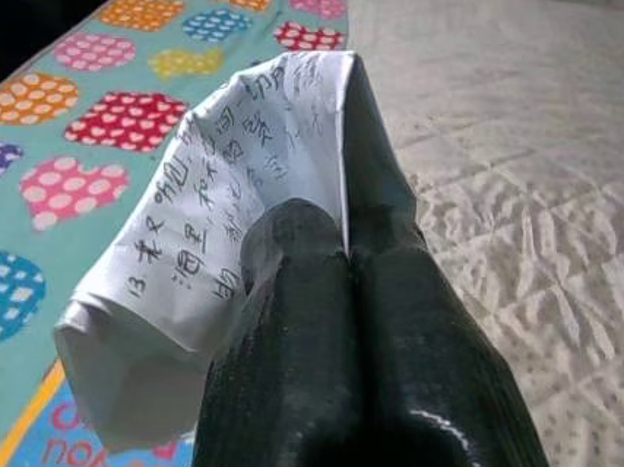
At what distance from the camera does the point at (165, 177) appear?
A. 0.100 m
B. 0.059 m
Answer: A. 0.100 m
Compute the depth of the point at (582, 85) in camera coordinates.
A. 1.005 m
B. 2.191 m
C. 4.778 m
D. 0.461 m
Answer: A. 1.005 m
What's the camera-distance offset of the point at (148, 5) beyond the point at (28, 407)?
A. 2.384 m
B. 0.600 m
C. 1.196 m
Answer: B. 0.600 m
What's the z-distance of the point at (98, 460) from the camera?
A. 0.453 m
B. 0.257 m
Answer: A. 0.453 m
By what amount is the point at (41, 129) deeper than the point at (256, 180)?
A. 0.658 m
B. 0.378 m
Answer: A. 0.658 m
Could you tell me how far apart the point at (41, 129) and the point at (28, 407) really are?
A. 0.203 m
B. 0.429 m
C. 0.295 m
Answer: B. 0.429 m
